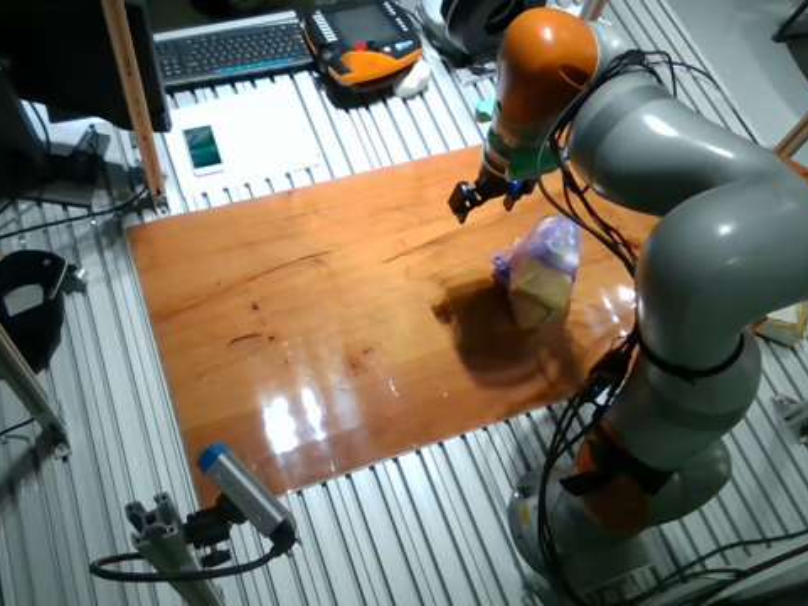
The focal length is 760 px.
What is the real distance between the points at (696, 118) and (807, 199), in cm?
15.9
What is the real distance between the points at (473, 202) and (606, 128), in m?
0.429
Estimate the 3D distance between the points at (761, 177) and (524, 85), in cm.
34.2
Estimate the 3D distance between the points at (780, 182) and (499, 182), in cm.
51.5
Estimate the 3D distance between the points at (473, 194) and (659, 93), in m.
0.451
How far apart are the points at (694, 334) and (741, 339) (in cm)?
7.4
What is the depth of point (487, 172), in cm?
121.6
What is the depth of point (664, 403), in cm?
87.1
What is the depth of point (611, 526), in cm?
97.8
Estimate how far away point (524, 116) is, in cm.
105.0
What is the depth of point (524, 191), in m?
1.314
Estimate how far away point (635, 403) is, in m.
0.912
